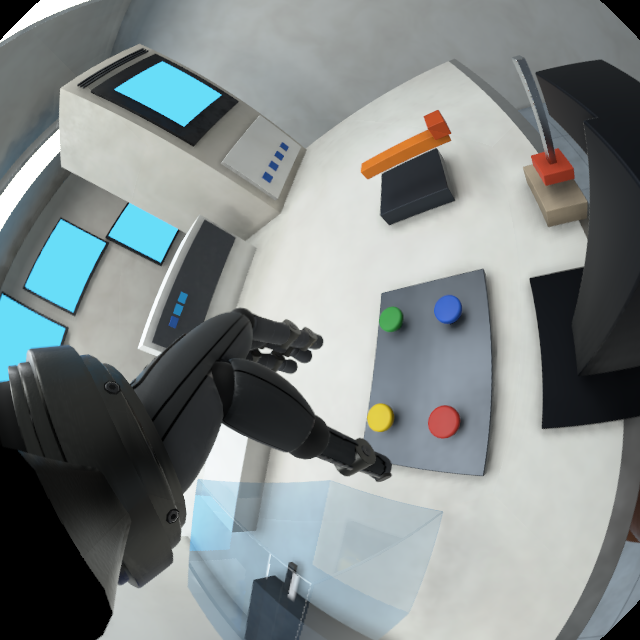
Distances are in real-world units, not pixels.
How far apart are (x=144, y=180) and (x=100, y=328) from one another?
2.14 meters

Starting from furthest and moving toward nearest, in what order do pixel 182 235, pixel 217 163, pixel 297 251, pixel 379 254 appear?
pixel 182 235, pixel 217 163, pixel 297 251, pixel 379 254

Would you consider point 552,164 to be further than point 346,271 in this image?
No

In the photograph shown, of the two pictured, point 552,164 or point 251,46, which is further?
point 251,46

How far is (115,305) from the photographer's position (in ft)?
7.55

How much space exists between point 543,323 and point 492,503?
0.801 feet

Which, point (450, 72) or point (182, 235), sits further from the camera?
point (182, 235)

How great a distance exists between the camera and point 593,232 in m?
0.09

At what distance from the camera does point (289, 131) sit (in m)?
2.12

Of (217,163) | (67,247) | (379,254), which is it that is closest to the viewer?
(379,254)

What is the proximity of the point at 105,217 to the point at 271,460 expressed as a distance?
136.43 inches

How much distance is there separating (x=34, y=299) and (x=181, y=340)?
3438 millimetres

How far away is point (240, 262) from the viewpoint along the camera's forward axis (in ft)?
3.58

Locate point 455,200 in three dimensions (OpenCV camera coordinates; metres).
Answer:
(0.280, -0.247, 0.439)

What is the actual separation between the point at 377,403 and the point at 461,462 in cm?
16.7

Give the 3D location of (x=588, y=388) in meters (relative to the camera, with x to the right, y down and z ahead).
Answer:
(0.319, 0.081, 0.175)

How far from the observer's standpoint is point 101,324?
84.90 inches

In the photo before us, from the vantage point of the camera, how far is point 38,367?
0.03 metres

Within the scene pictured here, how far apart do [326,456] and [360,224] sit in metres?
0.64

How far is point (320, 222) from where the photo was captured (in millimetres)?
804

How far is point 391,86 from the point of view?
149.0 cm

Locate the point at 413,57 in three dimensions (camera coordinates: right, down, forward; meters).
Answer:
(0.749, -2.103, 1.172)

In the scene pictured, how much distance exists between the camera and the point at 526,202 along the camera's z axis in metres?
0.32
